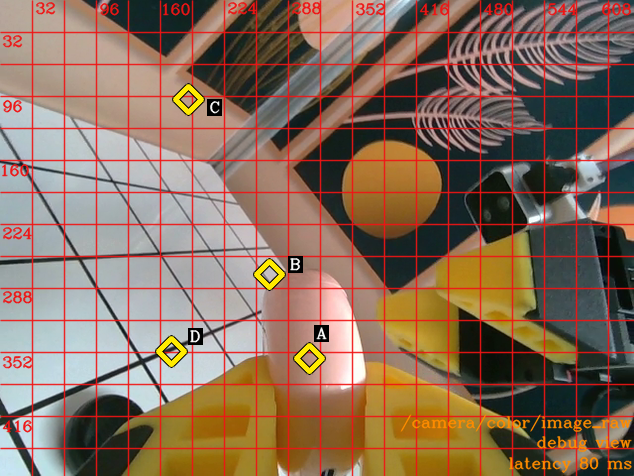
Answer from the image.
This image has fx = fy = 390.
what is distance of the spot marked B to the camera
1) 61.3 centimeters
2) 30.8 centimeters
1) 61.3 centimeters

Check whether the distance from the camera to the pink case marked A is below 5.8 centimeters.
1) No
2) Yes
1) No

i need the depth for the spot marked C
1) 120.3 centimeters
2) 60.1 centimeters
2) 60.1 centimeters

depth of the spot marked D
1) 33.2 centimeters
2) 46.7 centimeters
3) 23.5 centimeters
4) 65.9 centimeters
1) 33.2 centimeters

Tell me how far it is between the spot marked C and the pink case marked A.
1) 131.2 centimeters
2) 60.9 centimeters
2) 60.9 centimeters

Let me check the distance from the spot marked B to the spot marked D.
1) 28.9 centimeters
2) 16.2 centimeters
1) 28.9 centimeters

